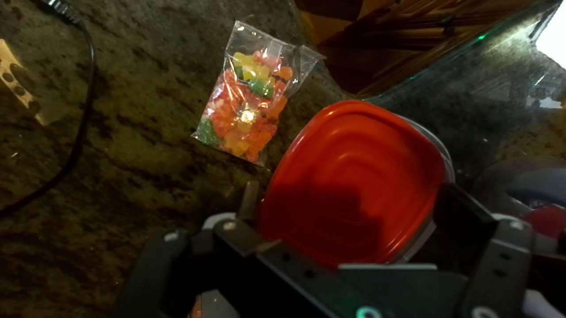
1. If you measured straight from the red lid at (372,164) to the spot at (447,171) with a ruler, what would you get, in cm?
~7.7 cm
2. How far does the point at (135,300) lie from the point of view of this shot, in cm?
I'd estimate 8.1 cm.
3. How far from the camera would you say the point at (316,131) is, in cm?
26.8 cm.
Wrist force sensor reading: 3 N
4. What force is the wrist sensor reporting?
3 N
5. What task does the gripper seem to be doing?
It seems to be grasping or placing a container on the countertop.
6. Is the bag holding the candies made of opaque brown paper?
No, the bag is clear, see-through plastic.
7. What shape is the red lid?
It is roughly a square with rounded corners.
